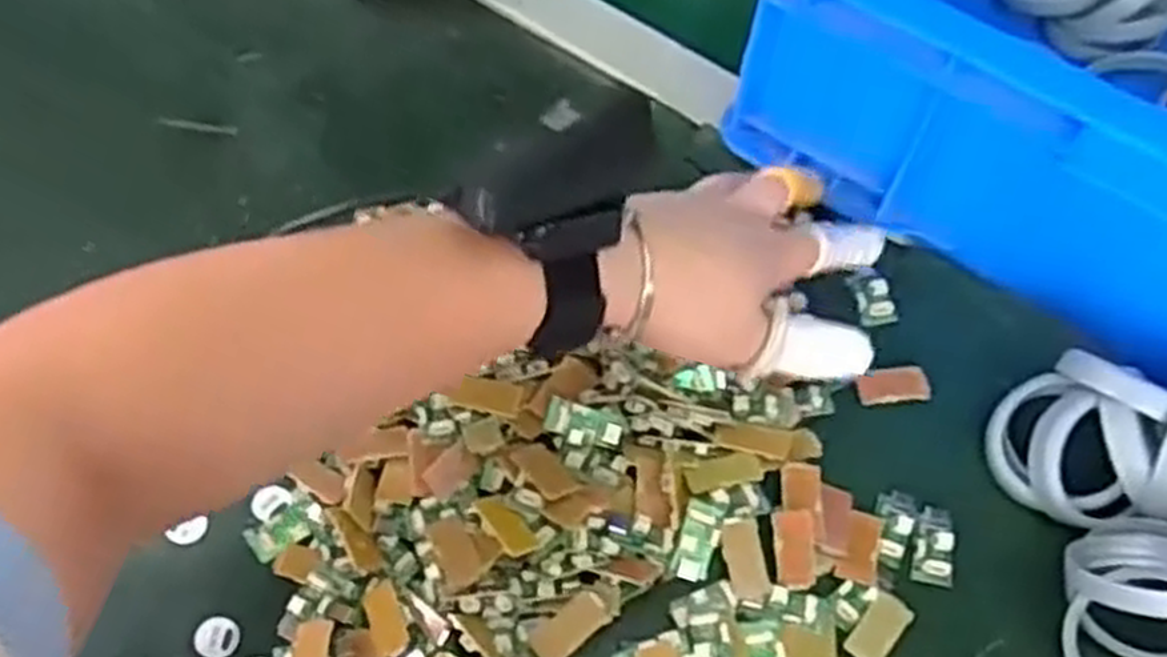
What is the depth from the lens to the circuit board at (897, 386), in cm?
46.3
